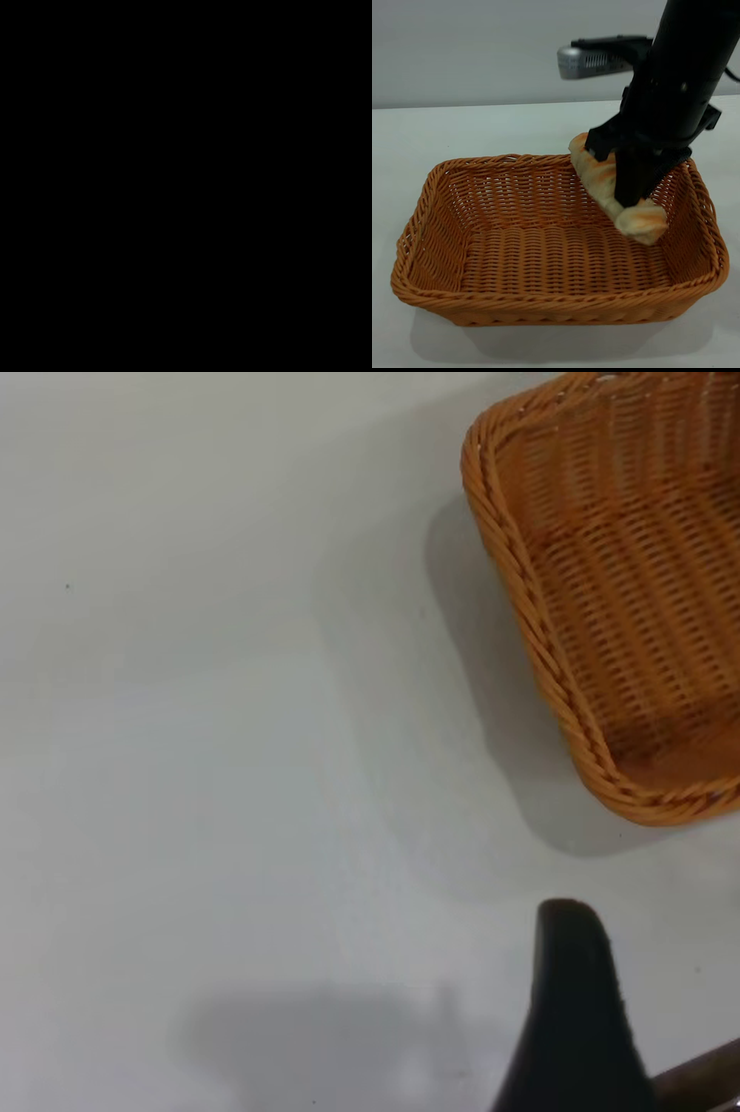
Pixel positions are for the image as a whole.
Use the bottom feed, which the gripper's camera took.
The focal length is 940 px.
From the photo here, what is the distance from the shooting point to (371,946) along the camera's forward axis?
1.447 feet

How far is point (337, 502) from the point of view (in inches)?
19.66

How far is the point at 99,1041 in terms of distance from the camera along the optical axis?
1.396 feet

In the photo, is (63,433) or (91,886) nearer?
(91,886)

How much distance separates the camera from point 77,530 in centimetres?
48.7

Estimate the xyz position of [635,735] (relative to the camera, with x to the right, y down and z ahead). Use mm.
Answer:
(131, -3, 461)

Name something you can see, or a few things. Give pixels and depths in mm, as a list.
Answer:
- basket (533, 650): 387 mm

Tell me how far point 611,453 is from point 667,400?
0.034 m

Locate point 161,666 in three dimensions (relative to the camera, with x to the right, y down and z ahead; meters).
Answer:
(-0.102, -0.037, 0.471)

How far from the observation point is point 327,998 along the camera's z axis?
0.434 metres

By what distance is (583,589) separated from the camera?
478mm

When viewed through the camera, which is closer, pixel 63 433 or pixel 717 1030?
pixel 717 1030

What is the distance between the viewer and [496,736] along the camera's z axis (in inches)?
18.53

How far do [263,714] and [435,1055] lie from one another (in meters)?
0.181

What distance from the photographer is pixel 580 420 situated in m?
0.437

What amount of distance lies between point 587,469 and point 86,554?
0.830ft

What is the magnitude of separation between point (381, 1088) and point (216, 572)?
0.263m
